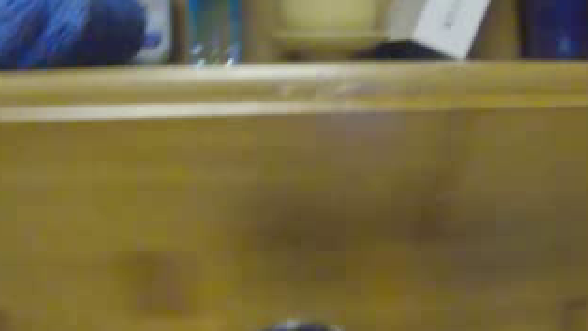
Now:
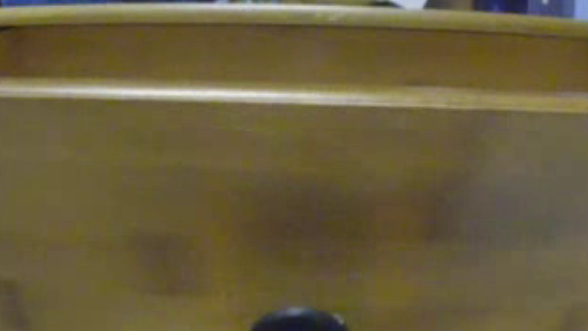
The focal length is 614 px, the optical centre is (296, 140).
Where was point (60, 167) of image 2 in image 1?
moved
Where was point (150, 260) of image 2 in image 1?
moved
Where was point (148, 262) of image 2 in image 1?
moved
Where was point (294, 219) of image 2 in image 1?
moved
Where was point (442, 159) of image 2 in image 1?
moved
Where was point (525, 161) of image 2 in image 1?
moved
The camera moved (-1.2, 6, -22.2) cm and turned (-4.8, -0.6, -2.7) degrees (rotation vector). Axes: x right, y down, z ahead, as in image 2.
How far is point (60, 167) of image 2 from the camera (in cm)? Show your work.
Same point in image 1: it moved, so can't triangulate
Depth ≈ 14.8 cm
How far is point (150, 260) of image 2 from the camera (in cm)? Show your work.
Same point in image 1: it moved, so can't triangulate
Depth ≈ 15.4 cm
